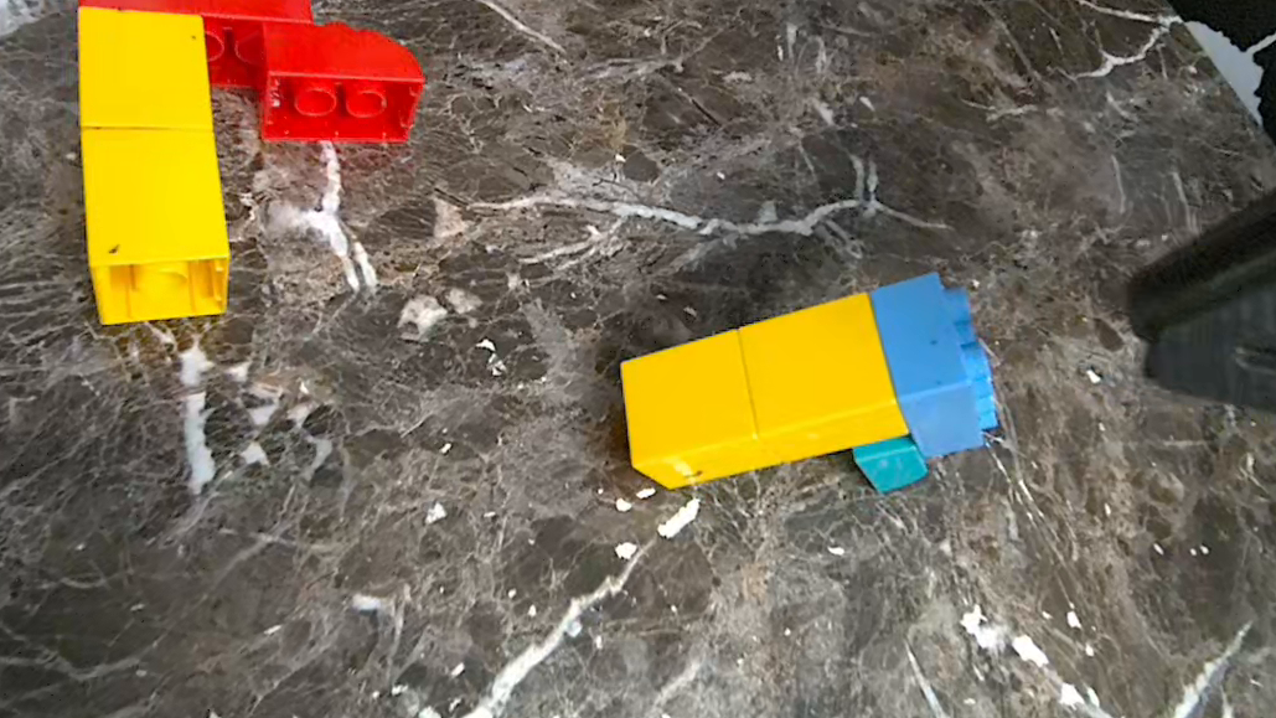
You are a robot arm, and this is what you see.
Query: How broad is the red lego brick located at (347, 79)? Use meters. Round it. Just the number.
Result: 0.05
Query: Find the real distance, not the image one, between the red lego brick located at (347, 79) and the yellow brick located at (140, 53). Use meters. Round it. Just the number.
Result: 0.06
